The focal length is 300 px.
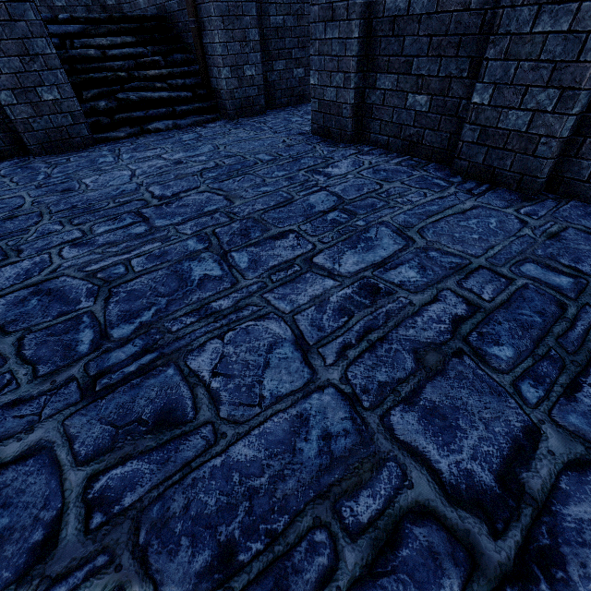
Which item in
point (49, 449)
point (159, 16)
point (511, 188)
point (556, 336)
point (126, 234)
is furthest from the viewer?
point (159, 16)

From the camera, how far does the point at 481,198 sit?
3160mm

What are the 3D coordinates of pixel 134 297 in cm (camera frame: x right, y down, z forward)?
(-118, 2, 217)

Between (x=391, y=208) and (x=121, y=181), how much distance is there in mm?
3526

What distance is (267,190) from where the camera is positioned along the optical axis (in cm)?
354

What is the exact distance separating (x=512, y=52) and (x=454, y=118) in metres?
0.83

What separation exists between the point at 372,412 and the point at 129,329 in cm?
158

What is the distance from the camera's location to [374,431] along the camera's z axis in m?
1.38

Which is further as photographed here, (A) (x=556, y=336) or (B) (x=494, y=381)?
(A) (x=556, y=336)

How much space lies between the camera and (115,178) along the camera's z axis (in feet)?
13.4

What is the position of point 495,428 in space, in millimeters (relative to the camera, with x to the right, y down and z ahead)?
(925, 613, 1367)

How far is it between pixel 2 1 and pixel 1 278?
14.6 feet

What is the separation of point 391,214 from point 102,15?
8.45 meters

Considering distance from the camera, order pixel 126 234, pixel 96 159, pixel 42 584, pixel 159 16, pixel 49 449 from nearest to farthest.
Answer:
1. pixel 42 584
2. pixel 49 449
3. pixel 126 234
4. pixel 96 159
5. pixel 159 16

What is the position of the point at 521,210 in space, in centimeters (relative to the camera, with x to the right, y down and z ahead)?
(223, -85, 292)

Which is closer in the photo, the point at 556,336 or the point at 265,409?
the point at 265,409

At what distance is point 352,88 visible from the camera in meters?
4.35

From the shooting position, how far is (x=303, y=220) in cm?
295

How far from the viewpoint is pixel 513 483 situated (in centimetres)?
120

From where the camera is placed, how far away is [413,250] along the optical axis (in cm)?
247

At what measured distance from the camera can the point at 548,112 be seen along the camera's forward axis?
2.76 metres

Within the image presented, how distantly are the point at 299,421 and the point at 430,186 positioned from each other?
3.15 m

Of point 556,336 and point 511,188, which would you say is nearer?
point 556,336
